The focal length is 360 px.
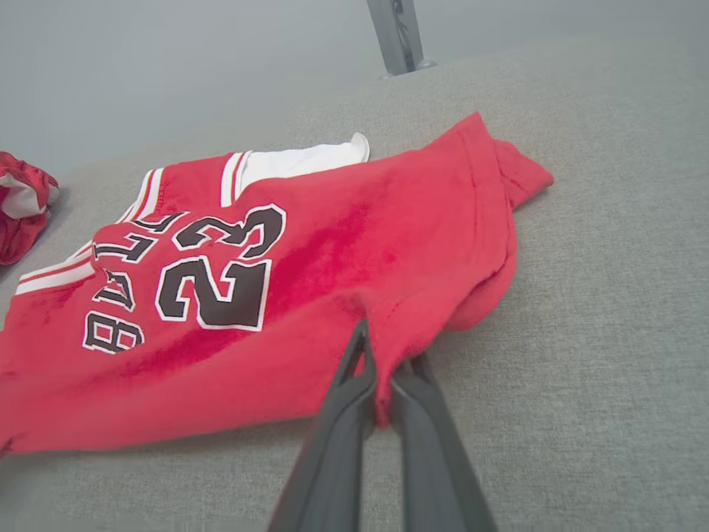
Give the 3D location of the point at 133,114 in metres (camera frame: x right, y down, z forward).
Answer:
(-0.452, -0.310, 0.794)

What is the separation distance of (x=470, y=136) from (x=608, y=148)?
0.087 metres

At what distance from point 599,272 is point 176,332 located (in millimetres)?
228

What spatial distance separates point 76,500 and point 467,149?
0.315 meters

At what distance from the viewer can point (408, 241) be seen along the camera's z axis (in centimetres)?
20.6

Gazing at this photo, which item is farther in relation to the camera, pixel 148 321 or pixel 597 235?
pixel 148 321

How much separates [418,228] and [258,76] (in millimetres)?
619

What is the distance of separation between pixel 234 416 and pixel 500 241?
155 mm

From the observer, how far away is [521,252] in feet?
0.645

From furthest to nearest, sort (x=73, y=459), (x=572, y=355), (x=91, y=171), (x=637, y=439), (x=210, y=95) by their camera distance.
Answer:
(x=210, y=95)
(x=91, y=171)
(x=73, y=459)
(x=572, y=355)
(x=637, y=439)

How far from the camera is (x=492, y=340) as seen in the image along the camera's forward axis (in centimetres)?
17.3

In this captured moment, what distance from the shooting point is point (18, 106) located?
814 millimetres

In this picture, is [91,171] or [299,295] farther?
[91,171]

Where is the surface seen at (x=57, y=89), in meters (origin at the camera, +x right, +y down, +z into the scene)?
(-0.590, -0.351, 0.769)

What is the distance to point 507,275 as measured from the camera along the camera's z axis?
6.64 inches

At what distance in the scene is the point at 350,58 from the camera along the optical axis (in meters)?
0.649

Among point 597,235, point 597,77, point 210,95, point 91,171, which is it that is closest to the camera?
point 597,235

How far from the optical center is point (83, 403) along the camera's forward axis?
210mm

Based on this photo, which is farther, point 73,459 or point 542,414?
point 73,459

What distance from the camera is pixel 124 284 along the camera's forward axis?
231 millimetres

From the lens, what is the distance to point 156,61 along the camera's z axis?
702 mm

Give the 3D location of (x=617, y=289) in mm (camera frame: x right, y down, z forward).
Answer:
(129, 11, 169)

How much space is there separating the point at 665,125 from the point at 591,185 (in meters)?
0.072
